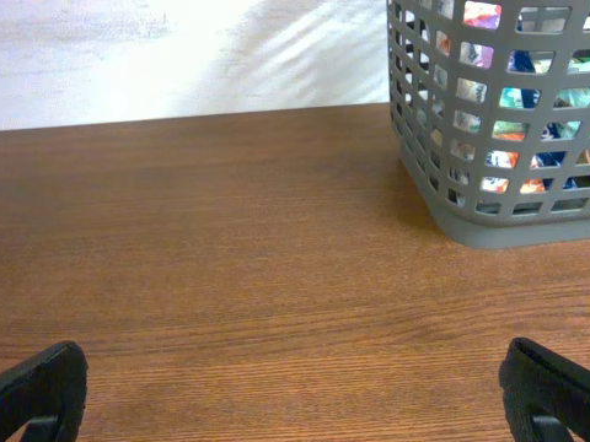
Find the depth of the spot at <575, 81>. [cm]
Roughly 22.9 cm.
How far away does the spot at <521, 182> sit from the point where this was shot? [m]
Depth: 0.281 m.
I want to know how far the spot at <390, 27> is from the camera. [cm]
Around 37.2 cm.
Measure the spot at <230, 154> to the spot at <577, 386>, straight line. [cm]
Best guess: 47.4 cm.
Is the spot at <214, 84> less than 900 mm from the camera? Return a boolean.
true
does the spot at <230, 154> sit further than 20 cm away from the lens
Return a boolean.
true
